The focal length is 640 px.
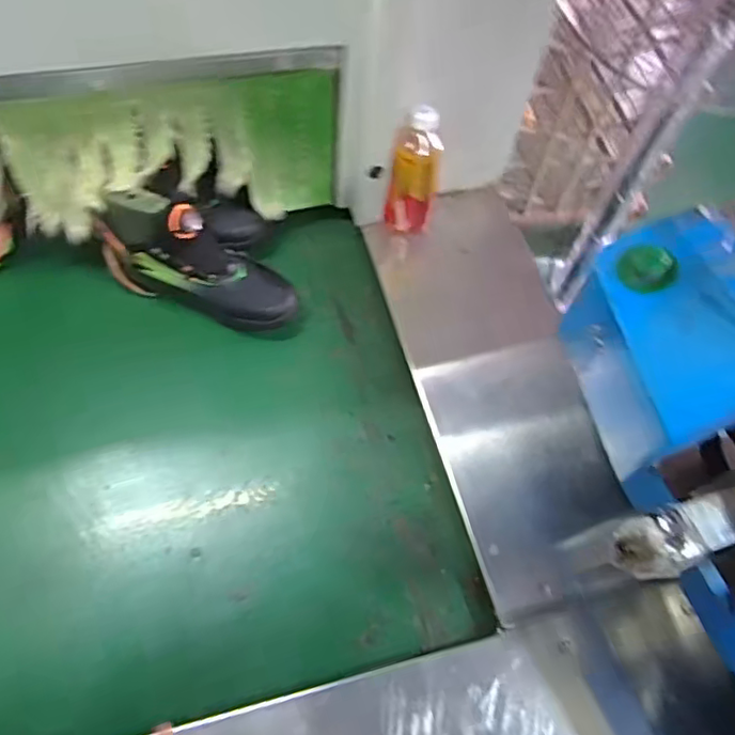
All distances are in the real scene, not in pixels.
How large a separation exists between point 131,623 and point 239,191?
55.2cm

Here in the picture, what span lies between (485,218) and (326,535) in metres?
0.53

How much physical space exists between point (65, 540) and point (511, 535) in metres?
0.50

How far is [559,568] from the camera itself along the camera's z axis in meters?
0.70

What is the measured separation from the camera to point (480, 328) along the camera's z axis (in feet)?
2.87

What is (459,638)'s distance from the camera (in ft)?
2.22

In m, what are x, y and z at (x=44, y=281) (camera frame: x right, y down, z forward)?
(-0.417, -0.111, 0.815)

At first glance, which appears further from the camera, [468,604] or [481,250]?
[481,250]

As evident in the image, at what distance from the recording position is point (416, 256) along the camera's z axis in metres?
0.93

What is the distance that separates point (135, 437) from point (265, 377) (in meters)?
0.18

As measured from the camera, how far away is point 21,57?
29.08 inches

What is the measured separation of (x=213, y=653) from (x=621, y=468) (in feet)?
1.53

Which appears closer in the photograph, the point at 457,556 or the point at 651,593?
the point at 457,556

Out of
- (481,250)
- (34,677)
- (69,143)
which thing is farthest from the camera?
(481,250)

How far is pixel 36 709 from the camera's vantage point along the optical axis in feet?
2.07

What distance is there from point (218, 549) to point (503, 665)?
12.84 inches

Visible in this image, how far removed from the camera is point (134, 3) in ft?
2.53

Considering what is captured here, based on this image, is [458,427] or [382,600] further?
[458,427]

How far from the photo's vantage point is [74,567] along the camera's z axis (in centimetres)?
69.5

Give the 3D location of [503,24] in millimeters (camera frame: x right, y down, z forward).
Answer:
(160, -404, 759)

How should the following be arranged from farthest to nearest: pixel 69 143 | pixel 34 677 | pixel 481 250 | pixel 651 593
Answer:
pixel 481 250, pixel 651 593, pixel 69 143, pixel 34 677

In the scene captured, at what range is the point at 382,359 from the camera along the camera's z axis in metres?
0.84

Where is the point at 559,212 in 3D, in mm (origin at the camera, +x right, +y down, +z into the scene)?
(490, -397, 1648)
